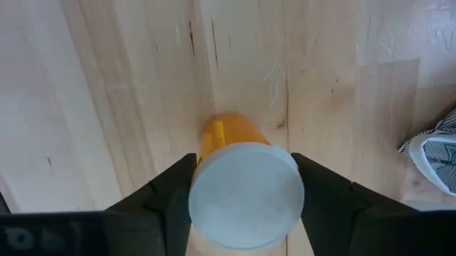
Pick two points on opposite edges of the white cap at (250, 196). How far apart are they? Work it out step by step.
Real size ~ 4.3 cm
Edge pixels: (189, 196), (303, 196)
Apparent size = 303 - 189 = 114 px
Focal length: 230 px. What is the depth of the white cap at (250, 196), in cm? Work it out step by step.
Distance = focal length * real size / apparent size = 230 * 4.3 / 114 = 8.7 cm
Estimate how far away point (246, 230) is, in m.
0.089
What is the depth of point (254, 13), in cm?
13.0
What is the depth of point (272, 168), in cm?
8.4
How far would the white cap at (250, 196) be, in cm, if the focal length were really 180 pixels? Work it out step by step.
Distance = focal length * real size / apparent size = 180 * 4.3 / 114 = 6.8 cm
